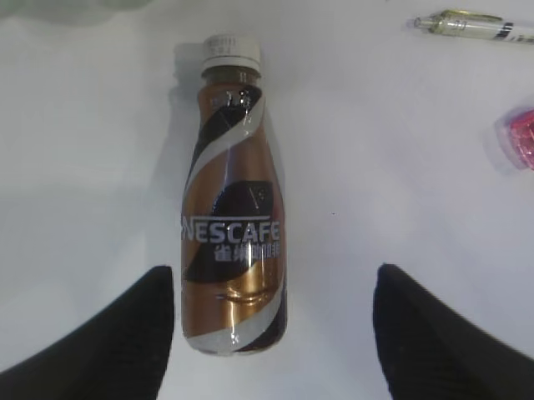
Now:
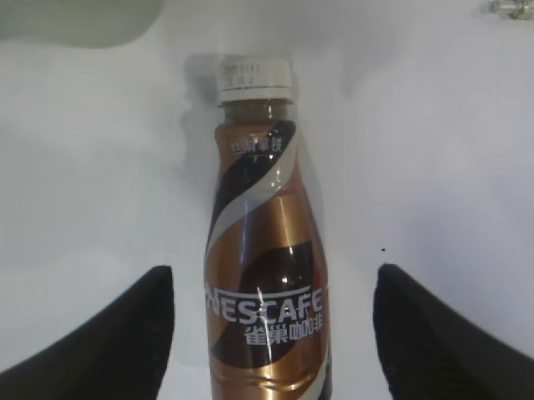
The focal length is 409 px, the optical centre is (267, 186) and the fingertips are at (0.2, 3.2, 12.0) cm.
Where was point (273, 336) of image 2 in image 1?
[237, 253]
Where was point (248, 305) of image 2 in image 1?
[218, 226]
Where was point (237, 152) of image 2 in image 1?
[215, 106]
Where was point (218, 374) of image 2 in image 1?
[188, 296]
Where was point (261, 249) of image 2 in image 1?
[232, 180]
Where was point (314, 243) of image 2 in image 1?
[274, 186]
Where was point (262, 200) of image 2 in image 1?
[235, 142]
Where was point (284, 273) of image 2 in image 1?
[249, 201]
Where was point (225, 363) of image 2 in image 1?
[196, 282]
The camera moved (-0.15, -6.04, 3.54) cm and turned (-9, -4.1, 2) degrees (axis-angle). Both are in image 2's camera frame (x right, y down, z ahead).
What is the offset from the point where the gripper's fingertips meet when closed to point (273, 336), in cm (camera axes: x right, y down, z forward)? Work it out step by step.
In image 1: (237, 253)
Lens distortion: small
Without the rotation = (237, 253) rotated by (9, 4.1, -2) degrees = (268, 189)
Parallax in y = 189 − 336 = -147 px
Pixels from centre = 189 − 186 = 3 px
Depth = (focal length × move down − pixels from centre × move ahead) / parallax = (409 × (-6.04) − 3 × 3.54) / (-147) = (-2470.36 − 10.62) / (-147) = -2480.98 / (-147) = 16.9 cm
Right of the camera = (x − centre x) × depth / focal length = (273 − 267) × 16.9 / 409 = 0.2 cm
Down from the camera = (y − centre y) × depth / focal length = (336 − 186) × 16.9 / 409 = 6.2 cm
Offset = (right, down, depth) − fingertips = (0.2, 6.2, 16.9) − (0.2, 3.2, 12.0) = (0.0, 3.0, 4.9) cm
Between the fingers? no
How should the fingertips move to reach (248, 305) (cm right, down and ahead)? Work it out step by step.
In image 1: (218, 226)
Lens distortion: small
Without the rotation = (218, 226) rotated by (9, 4.1, -2) degrees = (248, 163)
Parallax in y = 163 − 305 = -142 px
Pixels from centre = 163 − 186 = -23 px
Depth = (focal length × move down − pixels from centre × move ahead) / parallax = (409 × (-6.04) − (-23) × 3.54) / (-142) = (-2470.36 − (-81.42)) / (-142) = -2388.94 / (-142) = 16.8 cm
Right of the camera = (x − centre x) × depth / focal length = (248 − 267) × 16.8 / 409 = -0.8 cm
Down from the camera = (y − centre y) × depth / focal length = (305 − 186) × 16.8 / 409 = 4.9 cm
Offset = (right, down, depth) − fingertips = (-0.8, 4.9, 16.8) − (0.2, 3.2, 12.0) = (-1.0, 1.7, 4.8) cm
Between the fingers? no
